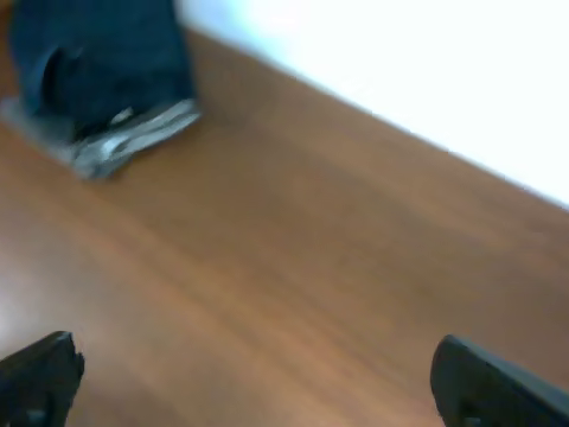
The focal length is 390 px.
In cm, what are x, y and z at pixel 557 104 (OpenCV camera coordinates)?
(37.3, -14.9, 55.2)

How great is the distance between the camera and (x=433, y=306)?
56.1 centimetres

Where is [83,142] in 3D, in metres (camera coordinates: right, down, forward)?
(-0.323, -0.113, 0.592)

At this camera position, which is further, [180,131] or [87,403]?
[180,131]

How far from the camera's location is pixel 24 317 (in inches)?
20.03

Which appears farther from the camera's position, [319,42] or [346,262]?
[319,42]

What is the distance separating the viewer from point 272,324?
53.1cm

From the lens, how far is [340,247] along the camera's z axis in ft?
1.95

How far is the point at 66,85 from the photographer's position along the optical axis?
527mm

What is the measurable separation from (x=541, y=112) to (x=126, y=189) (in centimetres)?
63.6

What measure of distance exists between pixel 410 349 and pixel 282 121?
1.414 feet

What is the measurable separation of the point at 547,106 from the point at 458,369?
0.60 metres

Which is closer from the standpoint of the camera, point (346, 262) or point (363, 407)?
point (363, 407)

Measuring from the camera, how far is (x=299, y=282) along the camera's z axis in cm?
56.3

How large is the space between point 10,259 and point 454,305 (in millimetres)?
657

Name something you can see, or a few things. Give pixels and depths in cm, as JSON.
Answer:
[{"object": "clothes", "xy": [98, 53], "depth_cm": 53.6}]

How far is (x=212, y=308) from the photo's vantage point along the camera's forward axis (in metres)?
0.54

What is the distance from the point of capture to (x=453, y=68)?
23.29 inches
